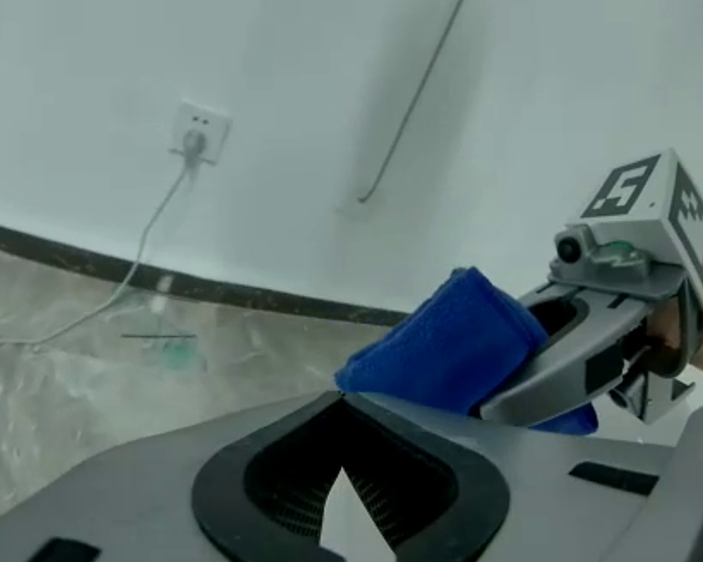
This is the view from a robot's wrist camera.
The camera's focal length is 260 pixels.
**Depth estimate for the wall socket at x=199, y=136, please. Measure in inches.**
approx. 14.2 inches

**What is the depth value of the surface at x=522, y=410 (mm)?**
approx. 105 millimetres

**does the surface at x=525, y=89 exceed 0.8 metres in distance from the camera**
no

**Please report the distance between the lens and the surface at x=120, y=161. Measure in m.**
approx. 0.338 metres

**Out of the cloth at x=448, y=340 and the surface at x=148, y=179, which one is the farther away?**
the surface at x=148, y=179

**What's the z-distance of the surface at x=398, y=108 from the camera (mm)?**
approx. 421 millimetres

